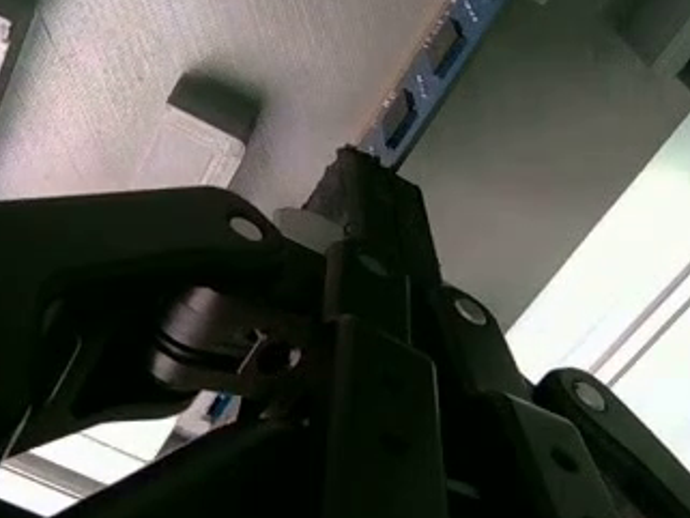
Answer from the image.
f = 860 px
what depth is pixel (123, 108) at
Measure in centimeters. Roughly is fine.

17 centimeters

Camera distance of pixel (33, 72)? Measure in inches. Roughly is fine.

7 inches

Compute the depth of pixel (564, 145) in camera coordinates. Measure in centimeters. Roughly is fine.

17 centimeters

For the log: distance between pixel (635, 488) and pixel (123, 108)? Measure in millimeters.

117 millimeters

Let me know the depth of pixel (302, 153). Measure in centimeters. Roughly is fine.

17 centimeters

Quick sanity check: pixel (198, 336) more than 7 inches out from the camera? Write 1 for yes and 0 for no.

0

